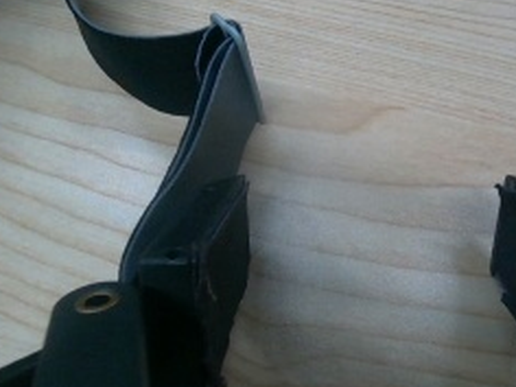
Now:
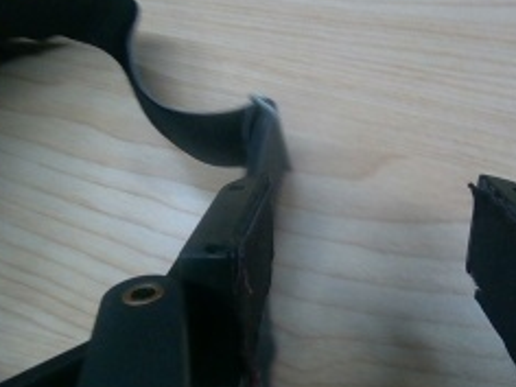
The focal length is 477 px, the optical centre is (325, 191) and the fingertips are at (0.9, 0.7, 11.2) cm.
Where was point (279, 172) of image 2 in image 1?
[249, 124]
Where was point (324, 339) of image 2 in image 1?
[297, 328]
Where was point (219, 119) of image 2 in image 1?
[168, 45]
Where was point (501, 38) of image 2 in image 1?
out of view
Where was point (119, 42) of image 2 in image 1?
out of view
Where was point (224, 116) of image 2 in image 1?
[174, 42]
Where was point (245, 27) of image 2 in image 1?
out of view
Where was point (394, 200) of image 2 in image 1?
[389, 158]
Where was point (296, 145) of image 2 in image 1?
[270, 93]
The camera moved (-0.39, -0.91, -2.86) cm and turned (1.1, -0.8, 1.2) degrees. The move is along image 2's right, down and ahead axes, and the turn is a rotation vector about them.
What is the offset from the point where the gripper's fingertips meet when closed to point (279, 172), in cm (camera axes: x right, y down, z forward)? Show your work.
Same point in image 1: (249, 124)
Lens distortion: small
Corrected for the turn = (249, 124) rotated by (-1.1, 0.8, -1.2) degrees = (255, 135)
Shift in y = 135 − 172 = -37 px
Pixels from centre = 135 − 191 = -56 px
Depth = (focal length × move down − pixels from centre × move ahead) ÷ shift = (477 × (-0.91) − (-56) × (-2.86)) ÷ (-37) = (-434.07 − 160.16) ÷ (-37) = -594.23 ÷ (-37) = 16.1 cm
Right of the camera = (x − centre x) × depth ÷ focal length = (279 − 325) × 16.1 ÷ 477 = -1.6 cm
Down from the camera = (y − centre y) × depth ÷ focal length = (172 − 191) × 16.1 ÷ 477 = -0.6 cm
Offset = (right, down, depth) − fingertips = (-1.6, -0.6, 16.1) − (0.9, 0.7, 11.2) = (-2.5, -1.3, 4.9) cm
Would the fingertips close on that exact spot? no
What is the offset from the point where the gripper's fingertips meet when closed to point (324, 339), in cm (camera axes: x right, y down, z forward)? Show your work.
Same point in image 1: (297, 328)
Lens distortion: small
Corrected for the turn = (297, 328) rotated by (-1.1, 0.8, -1.2) degrees = (307, 338)
Shift in x = 307 − 324 = -17 px
Pixels from centre = 307 − 325 = -18 px
Depth = (focal length × move right − pixels from centre × move ahead) ÷ shift = (477 × (-0.39) − (-18) × (-2.86)) ÷ (-17) = (-186.03 − 51.48) ÷ (-17) = -237.51 ÷ (-17) = 14.0 cm
Right of the camera = (x − centre x) × depth ÷ focal length = (324 − 325) × 14.0 ÷ 477 = 0.0 cm
Down from the camera = (y − centre y) × depth ÷ focal length = (339 − 191) × 14.0 ÷ 477 = 4.3 cm
Offset = (right, down, depth) − fingertips = (0.0, 4.3, 14.0) − (0.9, 0.7, 11.2) = (-0.9, 3.6, 2.8) cm
Would the fingertips close on that exact spot? no
